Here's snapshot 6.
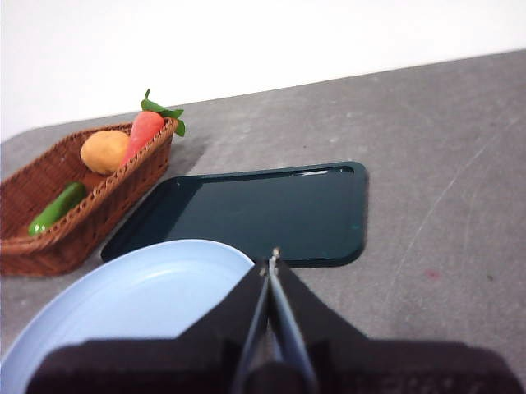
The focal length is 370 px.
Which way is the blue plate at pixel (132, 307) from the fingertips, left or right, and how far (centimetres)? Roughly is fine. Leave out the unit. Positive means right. -12
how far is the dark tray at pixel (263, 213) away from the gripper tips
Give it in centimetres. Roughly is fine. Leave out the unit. 26
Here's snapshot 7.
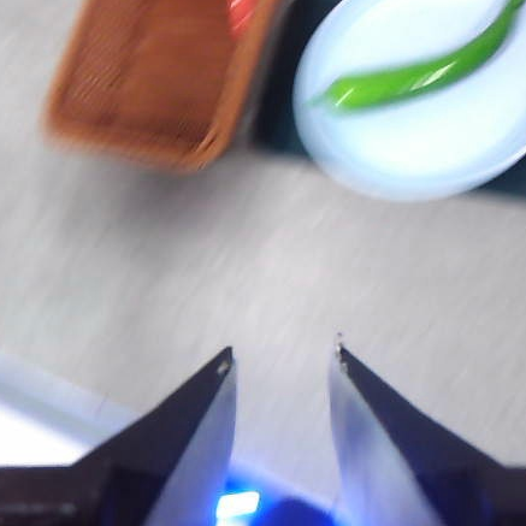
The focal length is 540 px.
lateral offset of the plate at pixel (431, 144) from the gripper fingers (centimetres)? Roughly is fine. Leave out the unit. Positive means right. 11
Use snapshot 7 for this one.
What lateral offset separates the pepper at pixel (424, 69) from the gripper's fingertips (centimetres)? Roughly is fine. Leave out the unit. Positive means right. 10
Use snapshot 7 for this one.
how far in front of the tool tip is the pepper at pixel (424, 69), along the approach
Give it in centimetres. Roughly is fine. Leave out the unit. 33
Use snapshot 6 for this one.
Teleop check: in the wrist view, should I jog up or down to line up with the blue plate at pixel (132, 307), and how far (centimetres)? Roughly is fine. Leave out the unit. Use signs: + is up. -13
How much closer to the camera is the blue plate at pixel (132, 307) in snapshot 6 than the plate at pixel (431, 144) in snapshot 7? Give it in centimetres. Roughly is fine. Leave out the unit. 10
